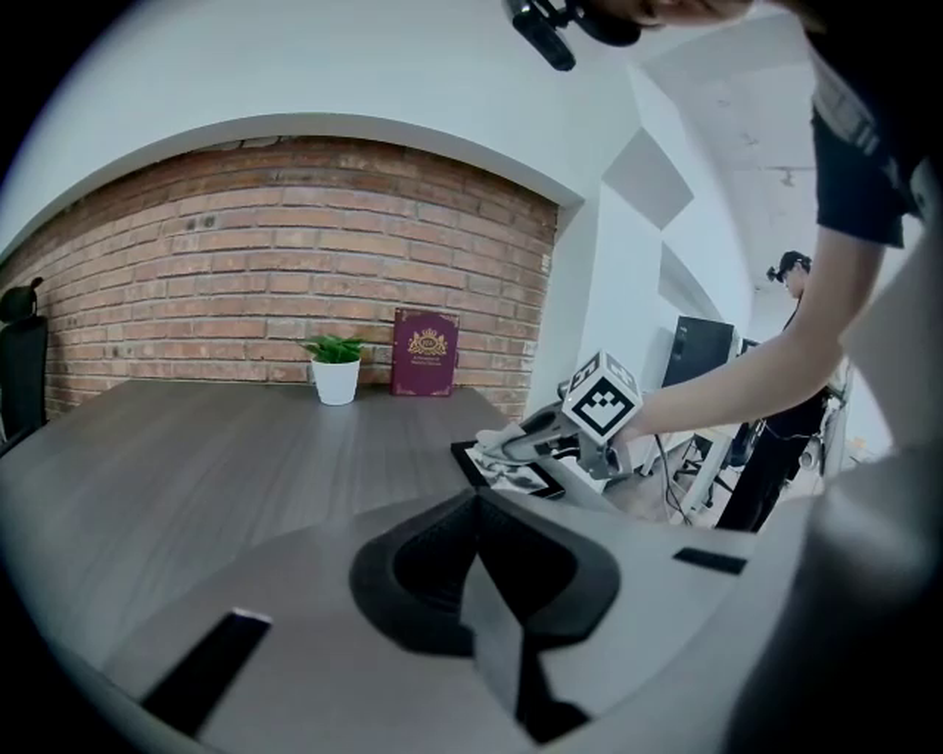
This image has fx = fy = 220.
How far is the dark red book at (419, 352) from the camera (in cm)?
57.3
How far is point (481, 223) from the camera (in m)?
0.59
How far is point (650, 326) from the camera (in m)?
0.71
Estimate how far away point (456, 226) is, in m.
0.57
